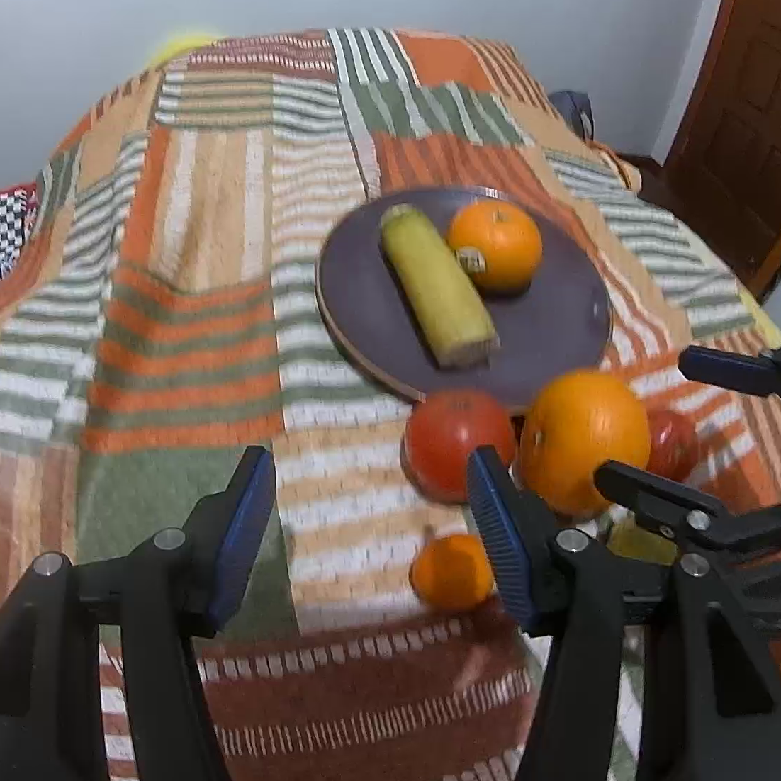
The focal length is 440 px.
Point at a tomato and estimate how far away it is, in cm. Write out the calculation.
Location: (452, 423)
Opposite edges: (411, 476), (501, 404)
Span in pixels = √((501 − 411)² + (476 − 404)²) = 115 px
Physical span ≈ 5.0 cm
Distance from the camera = focal length × physical span ÷ span in pixels = 440 × 5.0 ÷ 115 = 19.1 cm
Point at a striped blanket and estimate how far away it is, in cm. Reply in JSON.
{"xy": [86, 349], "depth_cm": 20.0}
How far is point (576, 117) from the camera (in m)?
1.227
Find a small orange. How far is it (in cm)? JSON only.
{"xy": [496, 240], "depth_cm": 25.2}
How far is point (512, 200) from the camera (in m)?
0.329
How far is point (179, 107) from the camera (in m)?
0.356
